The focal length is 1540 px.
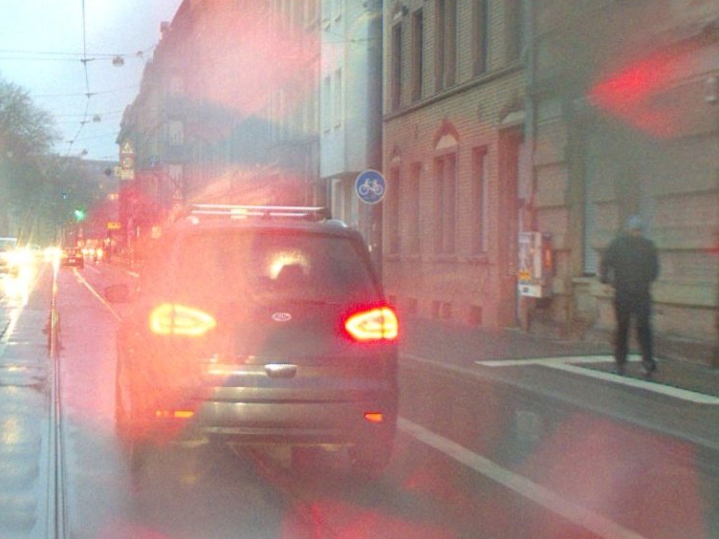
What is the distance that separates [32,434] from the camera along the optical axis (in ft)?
30.8

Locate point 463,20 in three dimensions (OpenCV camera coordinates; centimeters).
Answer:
(188, -436, 2869)

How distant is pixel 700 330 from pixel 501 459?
8934mm

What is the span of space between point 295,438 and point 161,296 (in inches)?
46.7

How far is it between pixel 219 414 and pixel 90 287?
110 cm

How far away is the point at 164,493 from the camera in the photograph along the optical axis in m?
9.45

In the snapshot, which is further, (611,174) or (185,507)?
(611,174)

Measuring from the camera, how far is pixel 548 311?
2639cm

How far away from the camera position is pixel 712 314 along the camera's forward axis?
777 inches

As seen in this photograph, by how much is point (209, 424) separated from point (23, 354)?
1224 mm

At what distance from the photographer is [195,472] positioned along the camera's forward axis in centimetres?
949

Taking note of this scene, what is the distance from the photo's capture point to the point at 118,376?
9.38 m

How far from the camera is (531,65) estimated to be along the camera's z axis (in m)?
26.8

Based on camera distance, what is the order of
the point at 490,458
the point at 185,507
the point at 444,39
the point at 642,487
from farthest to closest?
the point at 444,39
the point at 642,487
the point at 490,458
the point at 185,507

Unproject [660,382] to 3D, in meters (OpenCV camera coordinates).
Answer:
(3.18, 1.15, 17.01)

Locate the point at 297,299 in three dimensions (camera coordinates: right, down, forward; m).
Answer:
(-0.39, 0.18, 9.66)

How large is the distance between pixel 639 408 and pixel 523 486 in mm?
5302

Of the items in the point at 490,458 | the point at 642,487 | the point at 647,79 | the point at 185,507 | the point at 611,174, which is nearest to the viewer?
the point at 185,507

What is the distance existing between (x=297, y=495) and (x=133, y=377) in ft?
4.07

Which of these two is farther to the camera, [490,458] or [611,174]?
[611,174]

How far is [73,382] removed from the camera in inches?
370

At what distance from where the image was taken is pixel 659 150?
2243 cm

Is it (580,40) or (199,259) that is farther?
(580,40)
